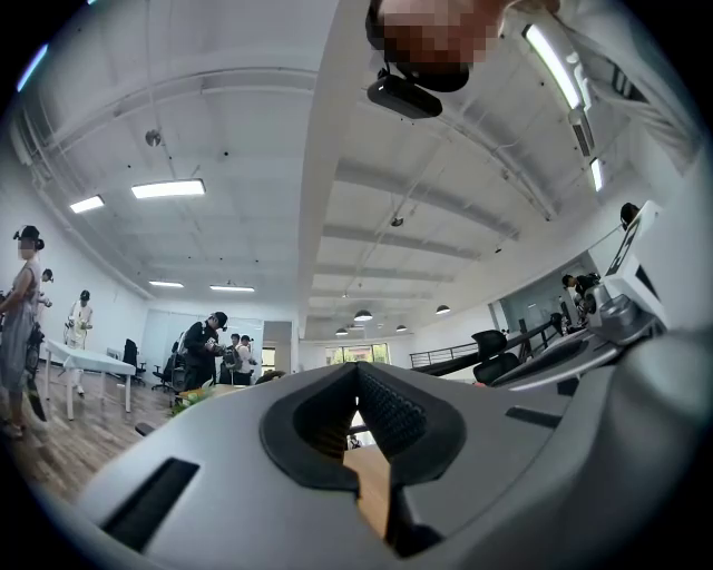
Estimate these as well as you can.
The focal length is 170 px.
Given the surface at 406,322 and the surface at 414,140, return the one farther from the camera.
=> surface at 406,322
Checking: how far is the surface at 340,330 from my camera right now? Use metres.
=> 6.51
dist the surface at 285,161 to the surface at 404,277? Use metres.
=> 4.96
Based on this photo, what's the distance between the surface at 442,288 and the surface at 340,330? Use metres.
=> 4.66
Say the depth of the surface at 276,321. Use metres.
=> 5.43
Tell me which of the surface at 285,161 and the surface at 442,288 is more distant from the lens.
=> surface at 442,288
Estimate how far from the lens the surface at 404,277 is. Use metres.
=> 5.87
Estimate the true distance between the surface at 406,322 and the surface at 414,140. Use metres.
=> 6.72
